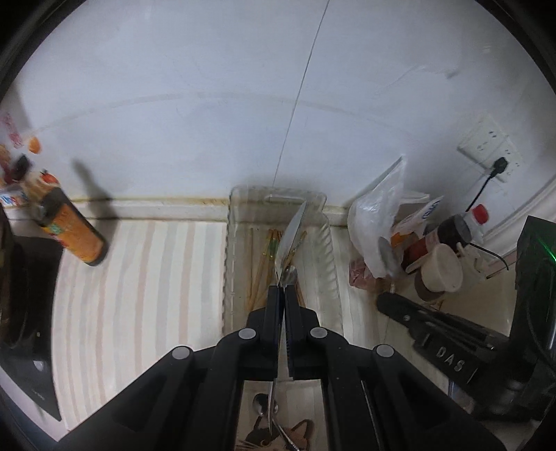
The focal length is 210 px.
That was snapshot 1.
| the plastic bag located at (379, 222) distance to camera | 28.6cm |
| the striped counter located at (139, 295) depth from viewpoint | 28.6cm |
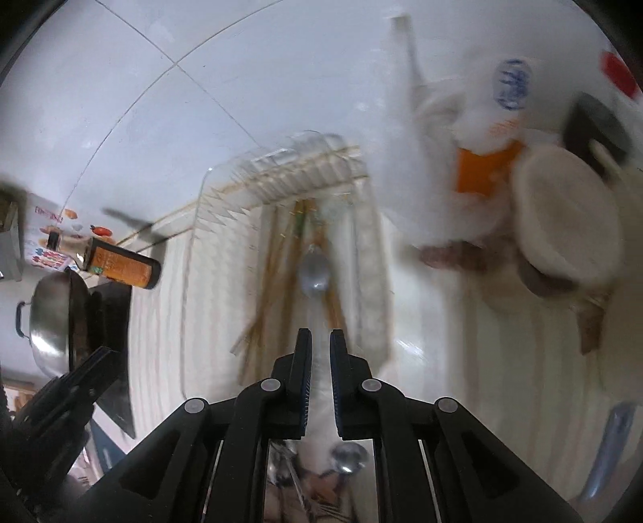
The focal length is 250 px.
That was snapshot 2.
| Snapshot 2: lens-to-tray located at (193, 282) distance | 35.5cm |
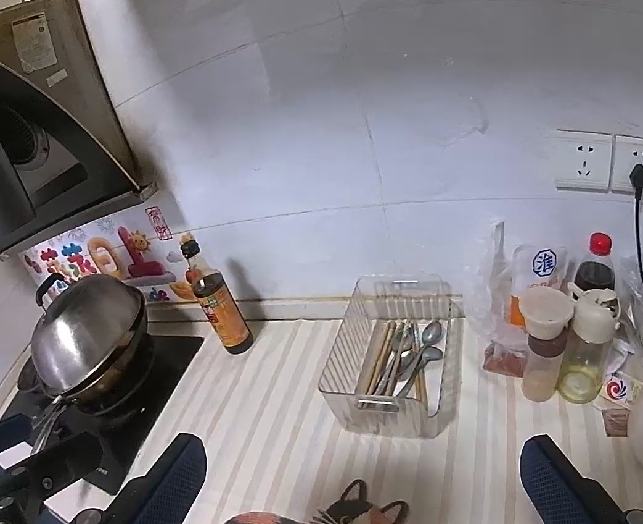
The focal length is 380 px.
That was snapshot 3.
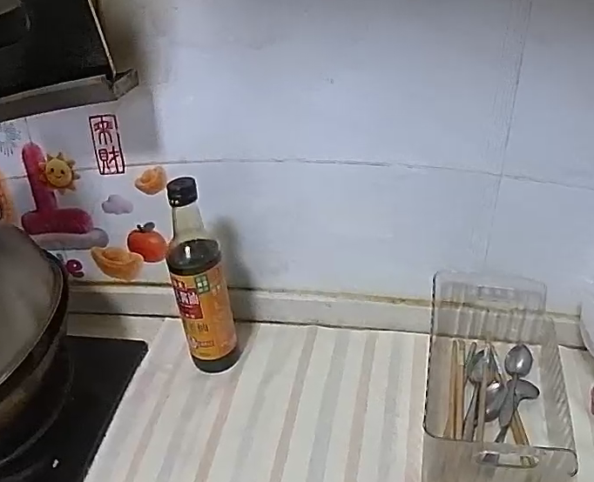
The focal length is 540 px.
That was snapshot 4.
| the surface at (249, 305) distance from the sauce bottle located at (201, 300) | 13.4cm |
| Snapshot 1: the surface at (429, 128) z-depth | 20.2cm |
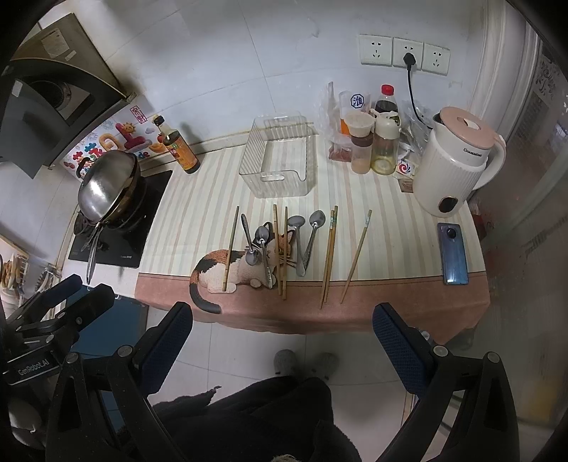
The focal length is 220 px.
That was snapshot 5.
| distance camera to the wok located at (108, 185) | 50.9cm |
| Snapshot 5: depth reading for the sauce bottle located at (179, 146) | 59.0cm |
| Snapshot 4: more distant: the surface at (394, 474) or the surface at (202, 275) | The surface at (202, 275) |
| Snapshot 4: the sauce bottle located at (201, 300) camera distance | 58.5cm |
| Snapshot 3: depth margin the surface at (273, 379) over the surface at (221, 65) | 13.6cm |
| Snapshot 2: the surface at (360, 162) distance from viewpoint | 25.8cm |
